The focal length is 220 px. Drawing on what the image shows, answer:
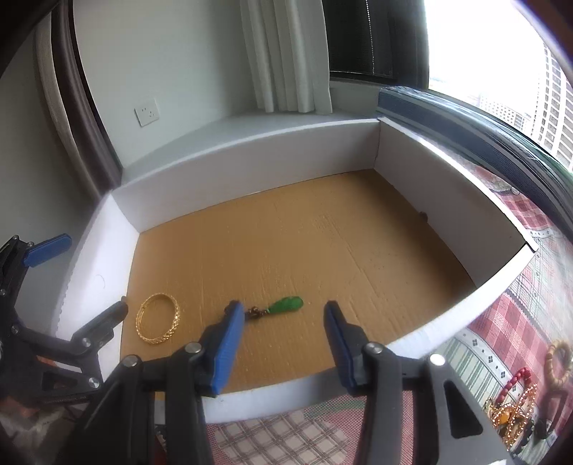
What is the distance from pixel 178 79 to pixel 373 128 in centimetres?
75.6

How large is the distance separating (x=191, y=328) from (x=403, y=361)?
0.208 m

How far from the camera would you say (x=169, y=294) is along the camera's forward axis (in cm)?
24.5

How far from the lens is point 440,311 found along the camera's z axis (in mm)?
185

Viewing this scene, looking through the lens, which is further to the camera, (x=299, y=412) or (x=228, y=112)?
(x=228, y=112)

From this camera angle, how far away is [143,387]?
0.059m

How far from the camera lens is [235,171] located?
313mm

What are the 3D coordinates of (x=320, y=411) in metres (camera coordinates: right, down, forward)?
(0.032, 0.141, 0.148)

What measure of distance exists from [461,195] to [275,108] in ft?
2.432

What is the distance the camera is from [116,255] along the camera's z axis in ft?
0.832

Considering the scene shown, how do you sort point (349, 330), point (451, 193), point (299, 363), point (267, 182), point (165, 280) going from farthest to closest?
point (267, 182)
point (165, 280)
point (451, 193)
point (299, 363)
point (349, 330)

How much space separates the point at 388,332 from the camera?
0.184 meters

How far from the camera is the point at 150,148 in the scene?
2.284 feet

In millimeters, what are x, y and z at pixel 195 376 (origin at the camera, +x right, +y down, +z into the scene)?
(-32, 47, 66)

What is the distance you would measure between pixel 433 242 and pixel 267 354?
0.246 metres

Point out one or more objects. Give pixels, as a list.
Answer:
- checked cloth (286, 440)

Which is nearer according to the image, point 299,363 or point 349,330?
point 349,330

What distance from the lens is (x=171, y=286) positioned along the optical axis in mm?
252
